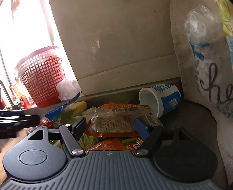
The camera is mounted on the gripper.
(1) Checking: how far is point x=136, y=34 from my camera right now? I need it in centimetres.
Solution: ~22.7 centimetres
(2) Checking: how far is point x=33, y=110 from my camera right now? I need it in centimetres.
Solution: ~47.8 centimetres
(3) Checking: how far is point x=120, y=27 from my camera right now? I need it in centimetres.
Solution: ~22.7 centimetres
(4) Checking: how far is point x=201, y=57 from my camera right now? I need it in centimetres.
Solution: ~8.8 centimetres
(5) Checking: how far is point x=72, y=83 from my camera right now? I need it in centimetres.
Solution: ~35.8 centimetres
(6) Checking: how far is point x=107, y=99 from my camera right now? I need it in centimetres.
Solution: ~31.4 centimetres
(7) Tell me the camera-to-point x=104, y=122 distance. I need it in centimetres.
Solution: ~16.5 centimetres
